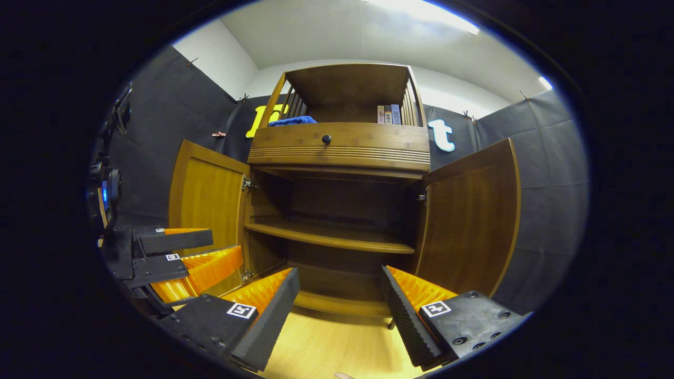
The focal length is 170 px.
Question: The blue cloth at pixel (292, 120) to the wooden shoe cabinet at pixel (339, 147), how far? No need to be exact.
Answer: 10 in.

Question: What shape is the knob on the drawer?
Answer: Round

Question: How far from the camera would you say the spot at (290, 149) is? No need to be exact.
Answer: 19 in.

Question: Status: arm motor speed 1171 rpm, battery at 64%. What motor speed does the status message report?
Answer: The reported arm motor speed is 1171 rpm.

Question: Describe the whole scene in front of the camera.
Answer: A brown wooden cabinet stands with both of its lower doors wide open, showing empty shelves inside. Black and orange gripper fingers reach in from the lower part of the view, and dark sheeting covers the walls around the cabinet. A blue item and a few small boxes sit in the open section on top.

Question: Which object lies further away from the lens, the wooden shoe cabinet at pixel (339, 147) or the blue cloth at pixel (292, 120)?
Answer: The blue cloth.

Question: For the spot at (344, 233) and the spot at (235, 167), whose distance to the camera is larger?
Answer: The spot at (344, 233).

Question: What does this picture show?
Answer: It shows a wide-angle view of an open wooden cabinet with black and orange robot grippers in front of it.

